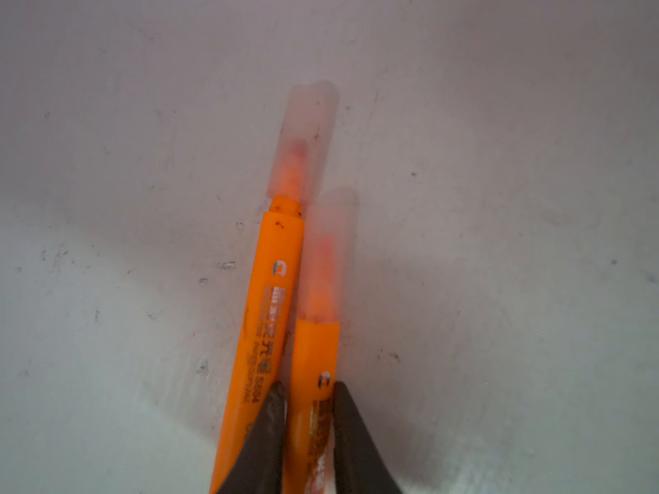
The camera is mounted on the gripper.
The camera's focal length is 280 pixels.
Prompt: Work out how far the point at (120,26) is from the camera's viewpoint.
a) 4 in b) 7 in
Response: a

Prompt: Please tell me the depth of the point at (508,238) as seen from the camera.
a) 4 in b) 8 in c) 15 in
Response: a

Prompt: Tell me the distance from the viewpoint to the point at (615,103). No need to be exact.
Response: 4 in

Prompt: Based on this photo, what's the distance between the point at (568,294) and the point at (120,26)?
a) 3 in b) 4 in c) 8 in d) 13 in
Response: c

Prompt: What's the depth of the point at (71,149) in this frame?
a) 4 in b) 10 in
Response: a

